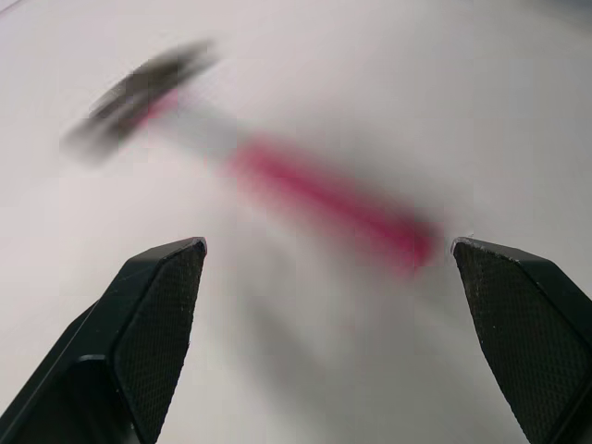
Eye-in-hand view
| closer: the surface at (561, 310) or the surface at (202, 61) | surface at (561, 310) |
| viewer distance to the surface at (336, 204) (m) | 0.16 |
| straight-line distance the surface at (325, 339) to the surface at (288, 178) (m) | 0.07 |
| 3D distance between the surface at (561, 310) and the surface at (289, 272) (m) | 0.10 |
